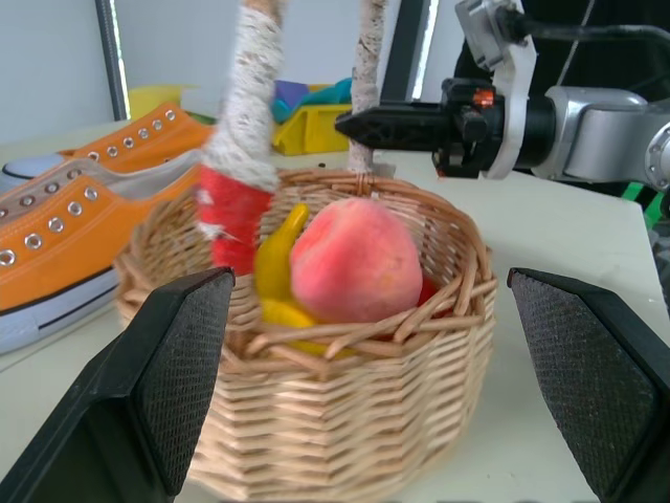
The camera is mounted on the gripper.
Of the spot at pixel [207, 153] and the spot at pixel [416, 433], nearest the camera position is the spot at pixel [207, 153].
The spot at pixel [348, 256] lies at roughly 19.0 cm from the camera.
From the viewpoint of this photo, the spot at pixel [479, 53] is 25.2 cm away.
